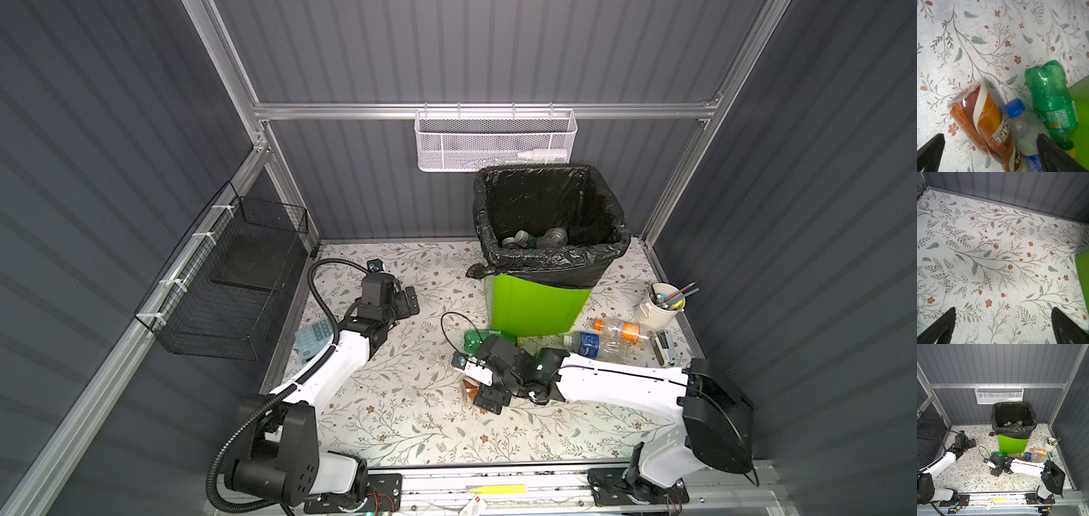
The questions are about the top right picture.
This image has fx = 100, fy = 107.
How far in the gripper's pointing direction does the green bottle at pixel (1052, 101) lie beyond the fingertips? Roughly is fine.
Still 6cm.
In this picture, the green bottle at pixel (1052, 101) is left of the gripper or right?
Looks like right.
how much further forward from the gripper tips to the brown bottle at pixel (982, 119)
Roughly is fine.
Around 2cm forward.
